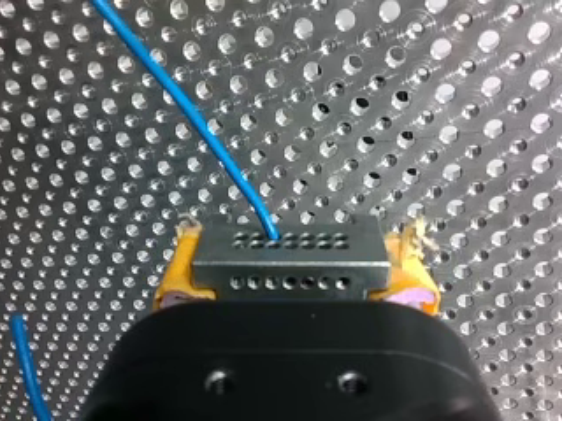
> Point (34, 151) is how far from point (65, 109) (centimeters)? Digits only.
4.3
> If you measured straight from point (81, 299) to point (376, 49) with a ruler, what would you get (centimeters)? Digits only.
27.6
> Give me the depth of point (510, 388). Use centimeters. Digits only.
31.7
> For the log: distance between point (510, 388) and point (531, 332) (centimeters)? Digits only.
4.6
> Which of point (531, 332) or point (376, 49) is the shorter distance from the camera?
point (376, 49)
